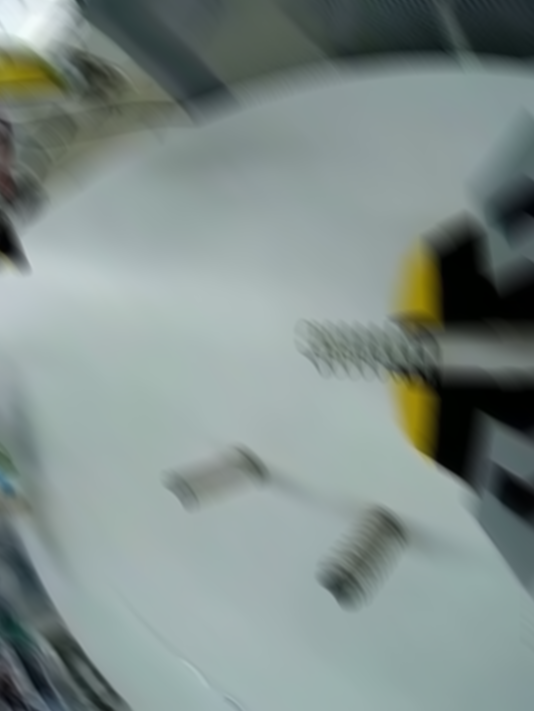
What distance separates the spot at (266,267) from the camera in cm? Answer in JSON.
{"estimate_cm": 19.0}
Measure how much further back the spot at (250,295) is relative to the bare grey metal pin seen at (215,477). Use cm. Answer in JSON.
{"estimate_cm": 2.9}
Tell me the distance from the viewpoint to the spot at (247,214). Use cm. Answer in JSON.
{"estimate_cm": 19.9}
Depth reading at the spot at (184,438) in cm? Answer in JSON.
{"estimate_cm": 23.3}
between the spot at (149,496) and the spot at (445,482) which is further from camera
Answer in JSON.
{"estimate": "spot at (149,496)"}
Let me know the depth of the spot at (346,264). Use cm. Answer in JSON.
{"estimate_cm": 16.1}
